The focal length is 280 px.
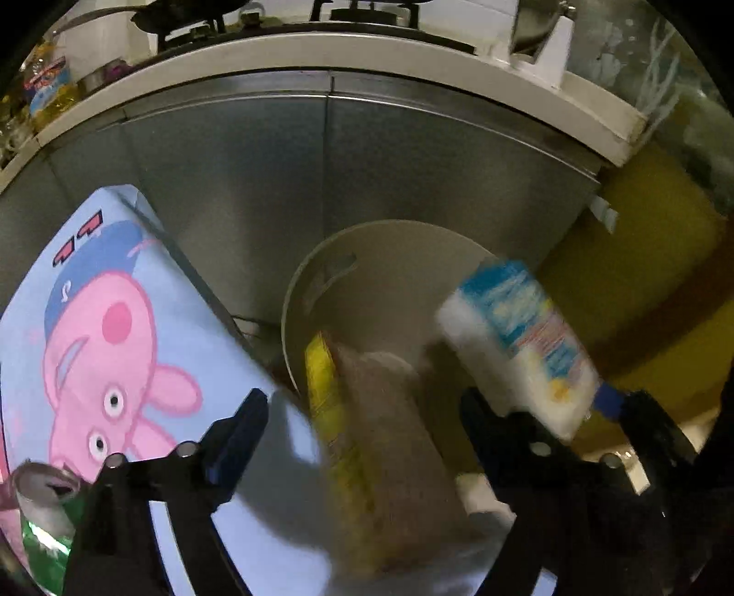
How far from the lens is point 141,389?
0.12 metres

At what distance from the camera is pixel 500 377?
0.403ft

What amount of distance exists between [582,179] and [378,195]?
11.20 inches

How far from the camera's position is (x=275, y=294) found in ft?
1.98

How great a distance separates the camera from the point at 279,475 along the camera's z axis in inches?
4.54

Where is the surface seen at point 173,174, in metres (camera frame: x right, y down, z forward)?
(-0.318, -0.234, 0.350)

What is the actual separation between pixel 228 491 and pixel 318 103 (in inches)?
13.87

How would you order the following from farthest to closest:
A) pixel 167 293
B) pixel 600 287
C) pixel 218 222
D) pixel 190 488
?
1. pixel 218 222
2. pixel 600 287
3. pixel 167 293
4. pixel 190 488

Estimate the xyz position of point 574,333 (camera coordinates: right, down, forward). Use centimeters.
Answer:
(30.7, 2.9, 32.2)

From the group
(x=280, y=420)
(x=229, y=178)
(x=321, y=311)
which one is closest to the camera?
(x=280, y=420)

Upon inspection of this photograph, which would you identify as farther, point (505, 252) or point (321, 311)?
point (505, 252)

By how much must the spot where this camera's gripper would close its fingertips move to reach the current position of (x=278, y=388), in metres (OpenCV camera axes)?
(-0.043, 0.003, 0.004)

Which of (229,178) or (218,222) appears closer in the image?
(229,178)

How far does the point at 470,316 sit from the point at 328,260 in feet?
0.44

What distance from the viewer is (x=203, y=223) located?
0.44m

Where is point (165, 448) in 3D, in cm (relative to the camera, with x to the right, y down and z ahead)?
(-10.6, 7.2, 11.0)

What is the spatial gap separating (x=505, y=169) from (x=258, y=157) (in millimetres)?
325

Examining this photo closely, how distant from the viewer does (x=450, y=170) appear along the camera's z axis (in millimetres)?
302

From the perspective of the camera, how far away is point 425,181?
32.4 cm

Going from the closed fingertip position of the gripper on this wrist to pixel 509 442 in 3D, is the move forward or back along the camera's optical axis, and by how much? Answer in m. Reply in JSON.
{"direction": "back", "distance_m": 0.060}

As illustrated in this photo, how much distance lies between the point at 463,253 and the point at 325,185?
214 mm

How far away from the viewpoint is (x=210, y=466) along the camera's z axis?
63mm

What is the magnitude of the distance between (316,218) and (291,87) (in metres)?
0.21

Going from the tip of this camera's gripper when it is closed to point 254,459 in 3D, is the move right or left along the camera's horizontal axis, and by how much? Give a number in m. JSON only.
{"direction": "left", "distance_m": 0.053}

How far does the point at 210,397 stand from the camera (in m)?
0.13

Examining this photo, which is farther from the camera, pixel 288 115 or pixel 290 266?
pixel 290 266

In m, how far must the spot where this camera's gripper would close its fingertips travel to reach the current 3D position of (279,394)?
0.04
